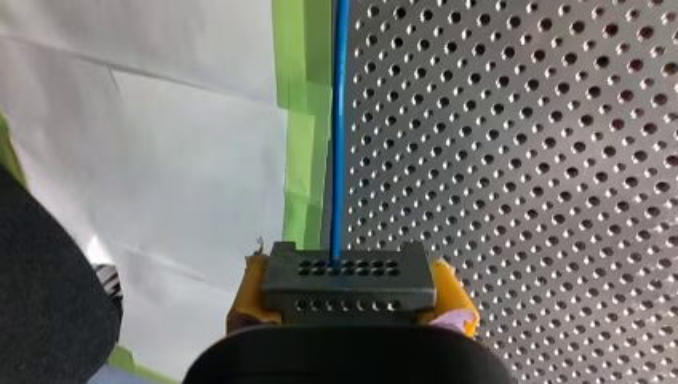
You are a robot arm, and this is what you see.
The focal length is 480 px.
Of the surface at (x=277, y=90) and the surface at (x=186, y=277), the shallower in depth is the surface at (x=277, y=90).
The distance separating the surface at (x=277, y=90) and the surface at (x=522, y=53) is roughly 19.8 centimetres.
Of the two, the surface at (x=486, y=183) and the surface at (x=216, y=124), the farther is the surface at (x=216, y=124).
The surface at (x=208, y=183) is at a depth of 50.6 centimetres.
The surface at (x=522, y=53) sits 33.6 centimetres from the camera.
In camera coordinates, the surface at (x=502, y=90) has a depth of 35.1 centimetres.
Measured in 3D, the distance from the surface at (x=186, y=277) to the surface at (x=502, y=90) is 43.2 centimetres.
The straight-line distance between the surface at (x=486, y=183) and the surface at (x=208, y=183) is 28.2 centimetres.
